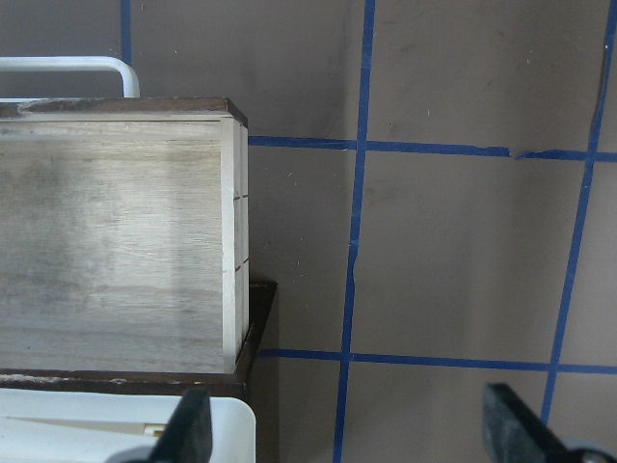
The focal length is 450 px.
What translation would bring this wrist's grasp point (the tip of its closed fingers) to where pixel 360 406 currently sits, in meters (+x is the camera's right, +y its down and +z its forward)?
(0.047, 0.146, 0.366)

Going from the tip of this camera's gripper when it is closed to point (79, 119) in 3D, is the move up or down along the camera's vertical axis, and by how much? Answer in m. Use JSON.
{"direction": "up", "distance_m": 0.136}

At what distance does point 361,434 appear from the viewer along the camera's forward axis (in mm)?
534

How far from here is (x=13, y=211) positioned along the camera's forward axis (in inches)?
14.45

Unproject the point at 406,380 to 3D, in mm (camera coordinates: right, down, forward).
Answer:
(112, 170, 519)

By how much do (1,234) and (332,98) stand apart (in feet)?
1.060

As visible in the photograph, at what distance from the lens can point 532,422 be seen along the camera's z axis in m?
0.119

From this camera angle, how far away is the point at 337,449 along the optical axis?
538 mm

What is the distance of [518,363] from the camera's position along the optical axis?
20.13 inches

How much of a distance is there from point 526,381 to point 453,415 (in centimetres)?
9.3

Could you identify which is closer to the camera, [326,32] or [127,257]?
[127,257]

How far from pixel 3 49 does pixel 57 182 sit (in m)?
0.205

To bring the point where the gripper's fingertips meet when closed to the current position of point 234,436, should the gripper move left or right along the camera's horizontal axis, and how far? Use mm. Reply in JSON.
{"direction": "left", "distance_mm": 59}

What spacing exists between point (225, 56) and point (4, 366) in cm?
35.0

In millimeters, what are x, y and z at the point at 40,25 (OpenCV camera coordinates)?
(-272, -211, 450)

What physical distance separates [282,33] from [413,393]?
0.419m

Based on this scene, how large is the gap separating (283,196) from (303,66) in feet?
0.439

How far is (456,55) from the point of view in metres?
0.446

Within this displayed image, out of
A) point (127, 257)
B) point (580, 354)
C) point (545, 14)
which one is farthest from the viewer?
point (580, 354)

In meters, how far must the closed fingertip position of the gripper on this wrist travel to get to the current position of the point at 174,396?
0.175

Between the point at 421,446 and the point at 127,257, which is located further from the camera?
the point at 421,446

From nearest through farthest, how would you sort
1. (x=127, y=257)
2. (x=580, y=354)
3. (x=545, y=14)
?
(x=127, y=257) < (x=545, y=14) < (x=580, y=354)

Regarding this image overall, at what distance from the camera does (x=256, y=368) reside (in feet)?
1.705

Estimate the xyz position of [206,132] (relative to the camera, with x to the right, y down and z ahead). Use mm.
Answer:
(-74, -72, 322)

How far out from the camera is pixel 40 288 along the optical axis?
1.225 feet

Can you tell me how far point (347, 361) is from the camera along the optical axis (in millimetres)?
516

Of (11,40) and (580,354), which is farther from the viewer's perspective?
(580,354)
